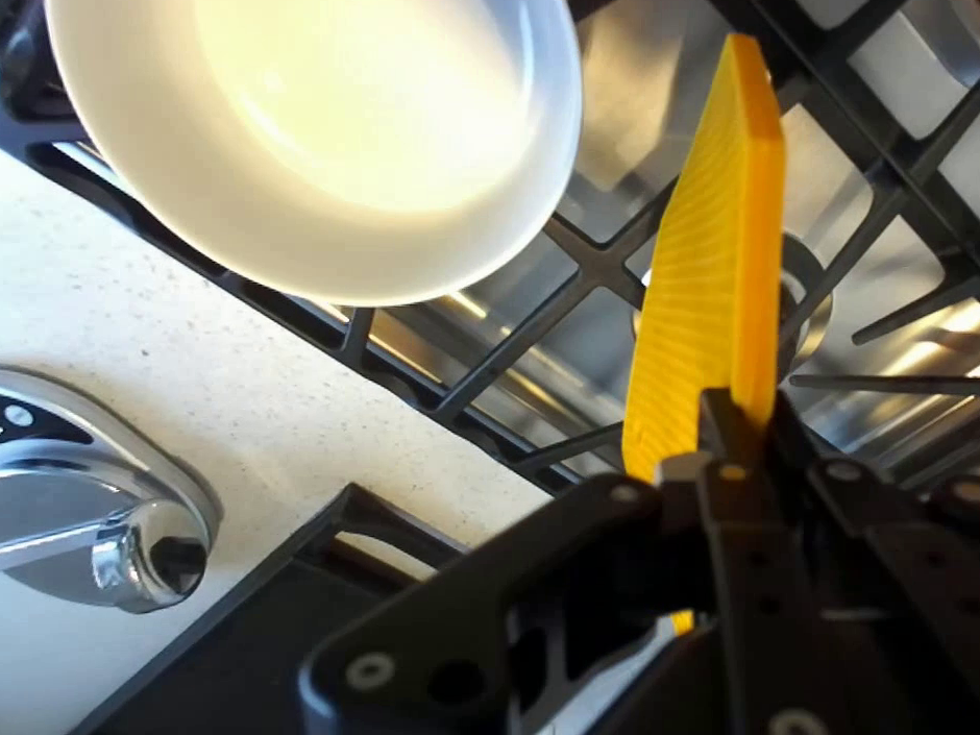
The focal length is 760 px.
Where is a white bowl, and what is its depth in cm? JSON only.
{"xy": [333, 123], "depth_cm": 33.3}
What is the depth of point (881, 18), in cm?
32.3
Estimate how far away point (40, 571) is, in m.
0.530
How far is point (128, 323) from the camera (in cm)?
45.5
